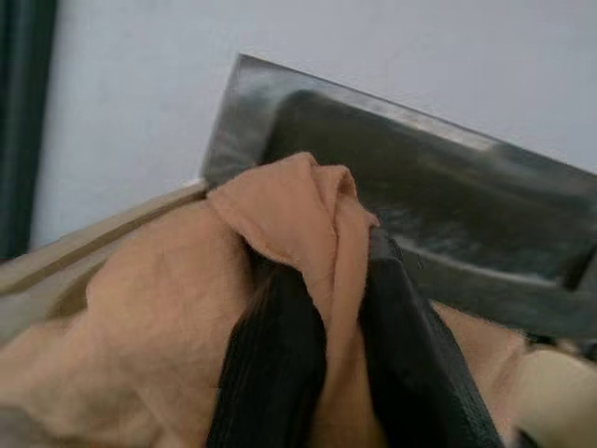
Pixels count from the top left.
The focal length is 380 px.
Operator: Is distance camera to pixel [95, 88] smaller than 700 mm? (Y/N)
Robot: Y.
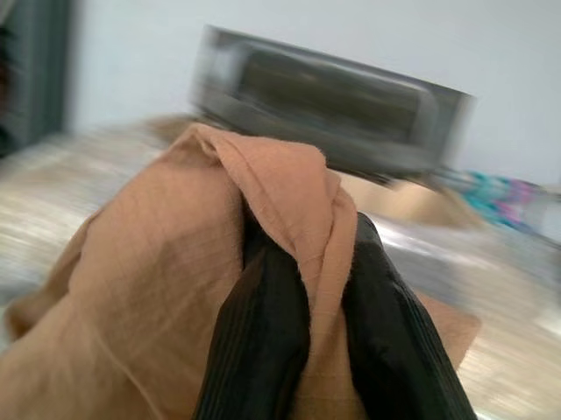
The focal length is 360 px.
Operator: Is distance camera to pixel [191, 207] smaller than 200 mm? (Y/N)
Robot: Y.
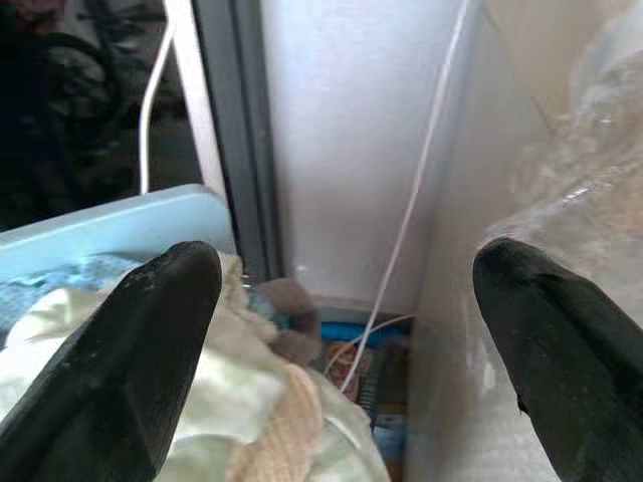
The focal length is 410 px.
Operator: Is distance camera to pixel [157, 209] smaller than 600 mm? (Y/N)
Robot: Y.
